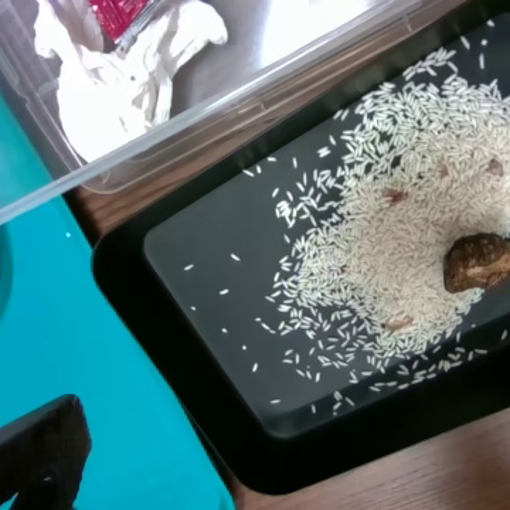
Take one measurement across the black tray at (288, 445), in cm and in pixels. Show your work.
Real size ≈ 19.6 cm
Opposite edges: (326, 95), (464, 421)
Apparent size = √((464 - 326)² + (421 - 95)²) = 354 px
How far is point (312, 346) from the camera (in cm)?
28.9
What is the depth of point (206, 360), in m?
0.297
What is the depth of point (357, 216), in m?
0.261
